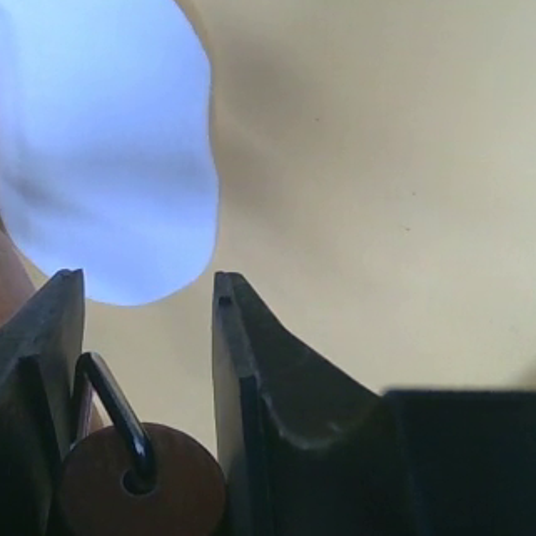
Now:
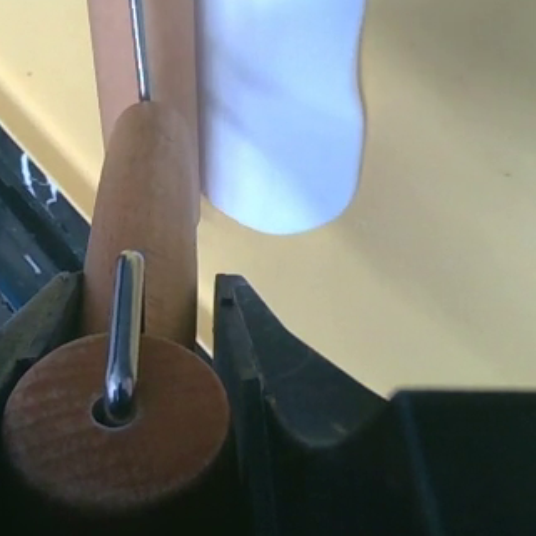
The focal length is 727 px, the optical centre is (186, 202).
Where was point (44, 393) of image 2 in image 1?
on the gripper
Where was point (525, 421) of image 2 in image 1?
on the gripper
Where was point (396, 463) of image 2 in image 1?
on the gripper
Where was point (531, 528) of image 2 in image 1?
on the gripper
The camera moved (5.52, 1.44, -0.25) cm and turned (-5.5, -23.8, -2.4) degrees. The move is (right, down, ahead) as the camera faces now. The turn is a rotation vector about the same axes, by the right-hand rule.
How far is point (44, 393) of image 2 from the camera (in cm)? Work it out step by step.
In image 1: it moves with the camera, so can't triangulate
Estimated depth ~ 8.6 cm
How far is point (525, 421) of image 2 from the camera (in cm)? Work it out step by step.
In image 1: it moves with the camera, so can't triangulate
Estimated depth ~ 3.3 cm
